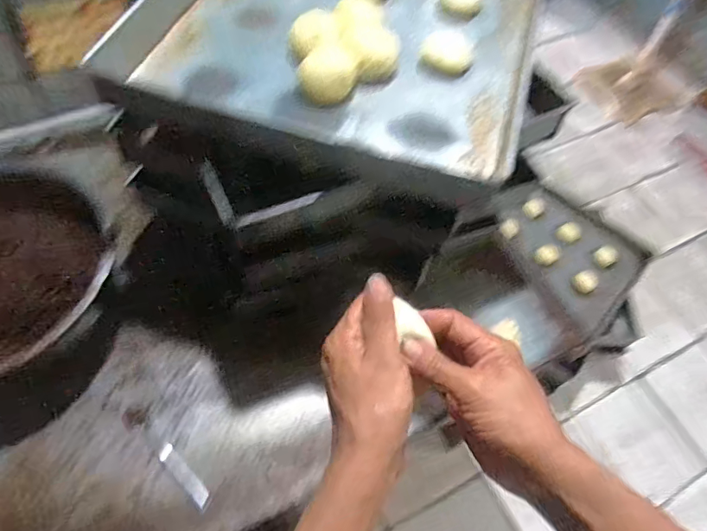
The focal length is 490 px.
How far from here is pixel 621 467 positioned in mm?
1393

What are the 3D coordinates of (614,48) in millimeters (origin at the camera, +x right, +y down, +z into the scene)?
(1316, -1094, 2451)

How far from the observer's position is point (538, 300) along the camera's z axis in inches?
56.80

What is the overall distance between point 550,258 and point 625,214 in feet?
2.992

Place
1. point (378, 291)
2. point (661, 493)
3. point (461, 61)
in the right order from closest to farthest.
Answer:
point (378, 291) → point (461, 61) → point (661, 493)

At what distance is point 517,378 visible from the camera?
0.349 meters

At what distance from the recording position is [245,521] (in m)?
0.617

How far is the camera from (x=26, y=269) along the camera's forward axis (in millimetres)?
747

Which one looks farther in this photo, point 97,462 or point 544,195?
point 544,195

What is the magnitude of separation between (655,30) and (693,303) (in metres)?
1.245

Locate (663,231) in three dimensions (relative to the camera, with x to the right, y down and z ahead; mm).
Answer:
(1266, -140, 1984)

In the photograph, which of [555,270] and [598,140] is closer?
[555,270]

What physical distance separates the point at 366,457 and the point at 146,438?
1.440 ft

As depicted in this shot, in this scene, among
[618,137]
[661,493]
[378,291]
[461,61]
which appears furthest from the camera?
[618,137]

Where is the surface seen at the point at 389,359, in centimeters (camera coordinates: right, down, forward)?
(2.5, 6.6, 34.4)

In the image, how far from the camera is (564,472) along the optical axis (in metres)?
0.321

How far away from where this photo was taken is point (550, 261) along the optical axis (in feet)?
4.722

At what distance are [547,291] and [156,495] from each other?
47.19 inches

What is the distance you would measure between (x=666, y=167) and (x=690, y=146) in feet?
0.456

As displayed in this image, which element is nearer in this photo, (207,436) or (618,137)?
(207,436)

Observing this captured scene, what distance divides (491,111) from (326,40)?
0.213 metres

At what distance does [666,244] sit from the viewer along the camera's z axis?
208.2 cm

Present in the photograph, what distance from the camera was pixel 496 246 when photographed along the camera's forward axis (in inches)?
29.08
